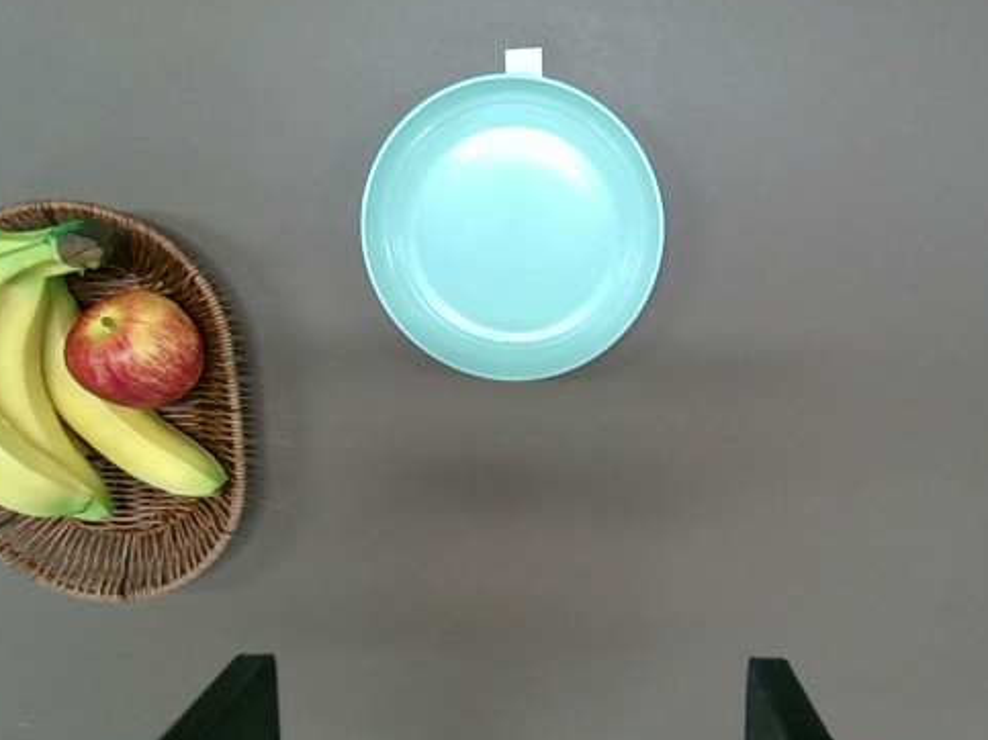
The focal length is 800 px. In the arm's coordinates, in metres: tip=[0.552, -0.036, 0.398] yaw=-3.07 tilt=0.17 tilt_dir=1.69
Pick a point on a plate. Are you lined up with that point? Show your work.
Plate: at (510, 197)
Where the gripper would land: (543, 318)
Offset right in the picture: about -0.020 m
Offset up in the picture: about 0.082 m
Picture right, in the arm's axes = (cos(yaw), sin(yaw)) = (cos(-3.07), sin(-3.07)) = (-0.997, -0.072)
Picture up, in the arm's axes = (-sin(yaw), cos(yaw)) = (0.072, -0.997)
Move = offset right * picture right + offset up * picture up = -0.020 * (-0.997, -0.072) + 0.082 * (0.072, -0.997) = (0.026, -0.080) m
Target = tip + move = (0.552, -0.036) + (0.026, -0.080) = (0.578, -0.116) m
Distance to move = sqrt(0.026^2 + (-0.080)^2) = 0.084 m
Lined up (within 0.02 m)? 0.084 >= 0.02, so no
